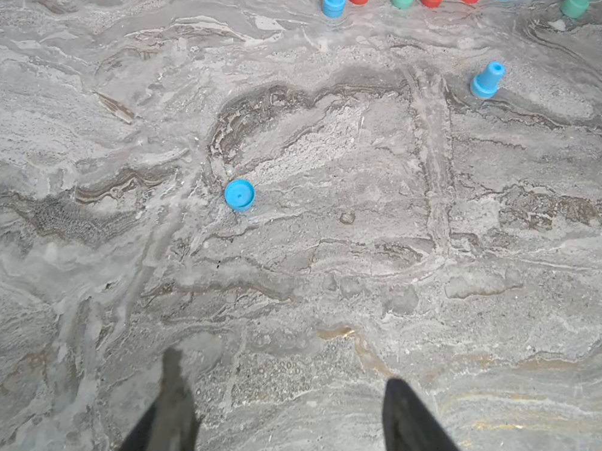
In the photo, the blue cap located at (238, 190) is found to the left of the gripper.
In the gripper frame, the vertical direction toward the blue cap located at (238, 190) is down.
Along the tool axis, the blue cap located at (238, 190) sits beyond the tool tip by 249 millimetres.
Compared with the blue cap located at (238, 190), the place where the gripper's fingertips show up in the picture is lower.
